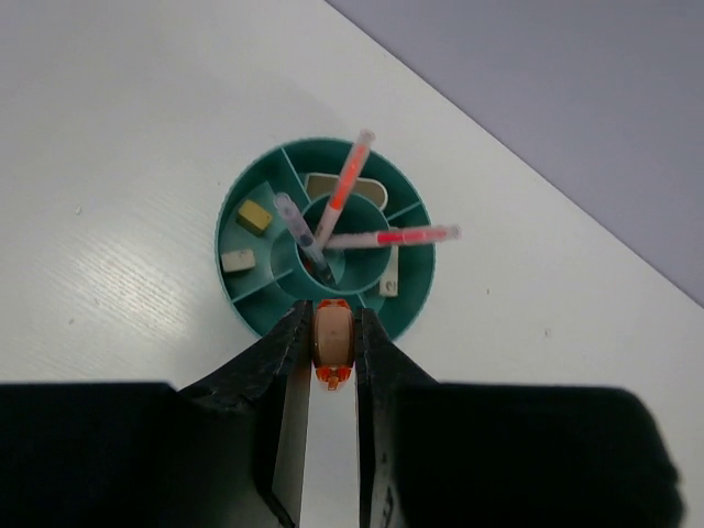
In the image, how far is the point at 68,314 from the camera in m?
0.310

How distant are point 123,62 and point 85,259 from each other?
0.526 ft

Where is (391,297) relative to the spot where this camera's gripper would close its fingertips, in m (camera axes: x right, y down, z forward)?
(0.036, 0.006, 0.184)

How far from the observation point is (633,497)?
0.030 metres

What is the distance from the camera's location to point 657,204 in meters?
0.420

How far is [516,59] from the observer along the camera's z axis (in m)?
0.359

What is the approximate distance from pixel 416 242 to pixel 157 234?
20.9 centimetres

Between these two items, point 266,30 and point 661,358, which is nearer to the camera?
point 266,30

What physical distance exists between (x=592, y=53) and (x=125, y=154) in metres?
0.365

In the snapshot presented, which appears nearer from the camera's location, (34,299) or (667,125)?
(34,299)

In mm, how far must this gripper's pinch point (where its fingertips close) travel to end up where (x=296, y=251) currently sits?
106

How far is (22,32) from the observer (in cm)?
32.1

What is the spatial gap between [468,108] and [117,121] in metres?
0.320

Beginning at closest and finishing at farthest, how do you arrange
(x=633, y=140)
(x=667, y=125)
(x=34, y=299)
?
(x=34, y=299), (x=667, y=125), (x=633, y=140)

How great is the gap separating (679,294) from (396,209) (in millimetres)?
415

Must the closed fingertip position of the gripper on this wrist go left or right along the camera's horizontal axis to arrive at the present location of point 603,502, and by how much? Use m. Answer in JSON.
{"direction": "right", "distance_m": 0.023}

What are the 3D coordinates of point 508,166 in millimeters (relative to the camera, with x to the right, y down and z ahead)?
(164, -106, 451)

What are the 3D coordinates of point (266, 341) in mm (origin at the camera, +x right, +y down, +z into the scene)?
(-21, 18, 104)

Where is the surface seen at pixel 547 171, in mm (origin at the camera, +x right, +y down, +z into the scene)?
(207, -103, 456)

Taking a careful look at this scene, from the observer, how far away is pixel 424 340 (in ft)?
1.306

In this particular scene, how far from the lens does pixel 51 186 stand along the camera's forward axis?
1.036ft

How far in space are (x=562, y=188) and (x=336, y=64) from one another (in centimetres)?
27.4

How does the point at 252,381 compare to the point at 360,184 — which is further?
the point at 360,184

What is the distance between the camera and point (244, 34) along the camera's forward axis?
37.5cm

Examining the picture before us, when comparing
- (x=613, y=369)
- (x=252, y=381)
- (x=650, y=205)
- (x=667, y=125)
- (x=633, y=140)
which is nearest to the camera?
(x=252, y=381)

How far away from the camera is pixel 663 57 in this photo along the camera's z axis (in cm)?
30.0

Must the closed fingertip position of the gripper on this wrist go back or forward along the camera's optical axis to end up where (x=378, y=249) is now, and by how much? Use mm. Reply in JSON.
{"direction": "forward", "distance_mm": 133}
